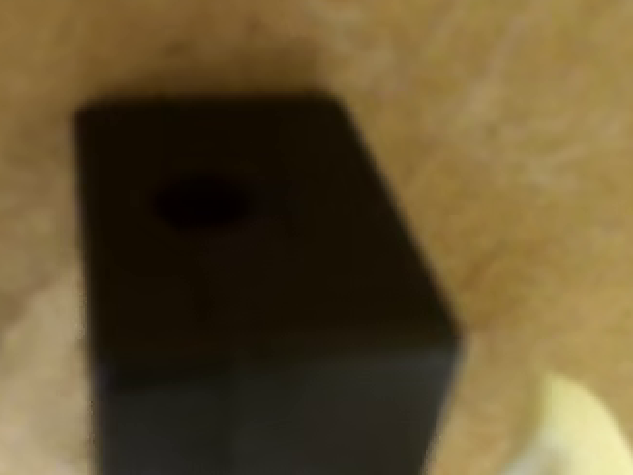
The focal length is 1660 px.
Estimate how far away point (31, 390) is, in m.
0.097
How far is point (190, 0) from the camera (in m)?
0.070
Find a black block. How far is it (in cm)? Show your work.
Location: (271, 330)
Edges: (94, 382), (454, 362)
Size in pixels = sqrt((454 - 94)**2 + (382 - 362)**2) = 361 px
Physical size ~ 1.2 cm
Distance from the camera = focal length * physical size / size in pixels = 1660 * 1.2 / 361 = 5.5 cm
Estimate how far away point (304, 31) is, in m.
0.072
